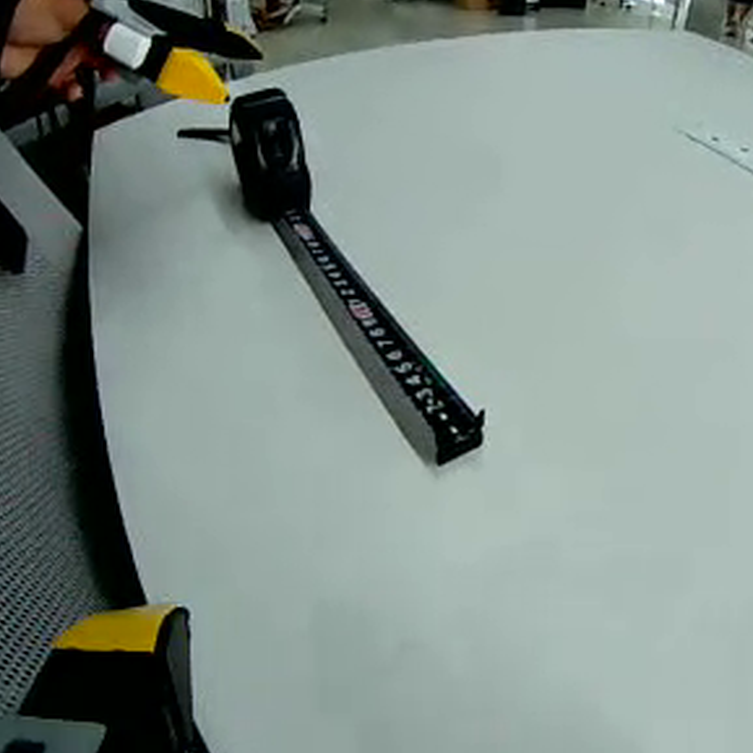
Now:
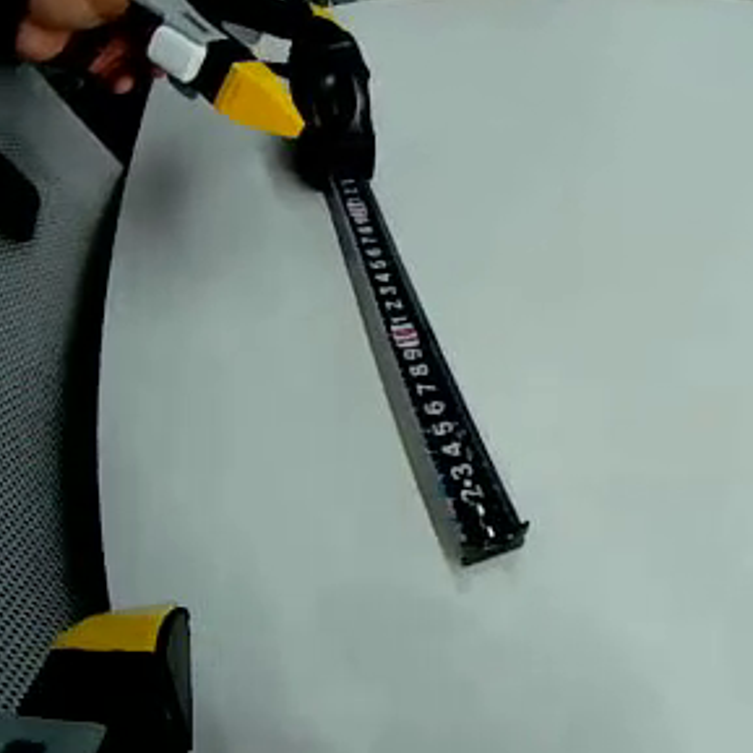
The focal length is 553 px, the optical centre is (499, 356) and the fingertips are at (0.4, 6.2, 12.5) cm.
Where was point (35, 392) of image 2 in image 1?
[42, 400]
